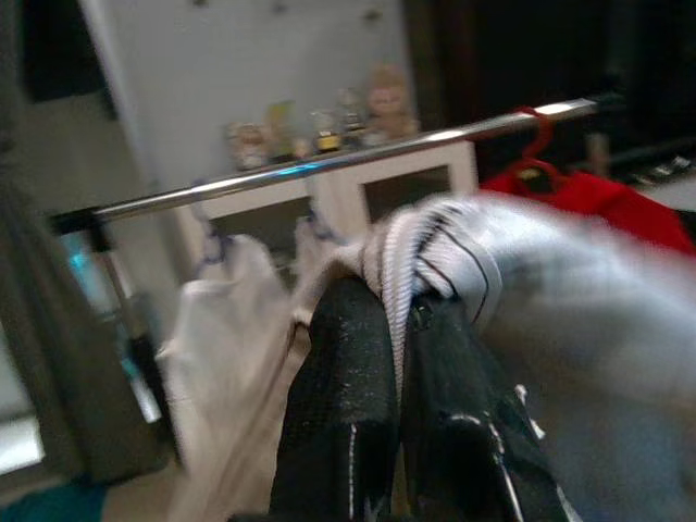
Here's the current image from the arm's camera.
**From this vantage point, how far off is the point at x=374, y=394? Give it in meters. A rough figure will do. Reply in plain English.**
The range from the camera to the point at x=374, y=394 is 0.06 meters.

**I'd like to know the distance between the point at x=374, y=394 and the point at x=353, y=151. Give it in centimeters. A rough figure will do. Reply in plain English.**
The vector from the point at x=374, y=394 to the point at x=353, y=151 has a length of 53 centimeters.

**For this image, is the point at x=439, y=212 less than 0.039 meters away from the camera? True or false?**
False

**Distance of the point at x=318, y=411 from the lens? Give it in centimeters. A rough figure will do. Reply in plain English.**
The distance between the lens and the point at x=318, y=411 is 6 centimeters.

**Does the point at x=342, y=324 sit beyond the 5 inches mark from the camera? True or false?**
False

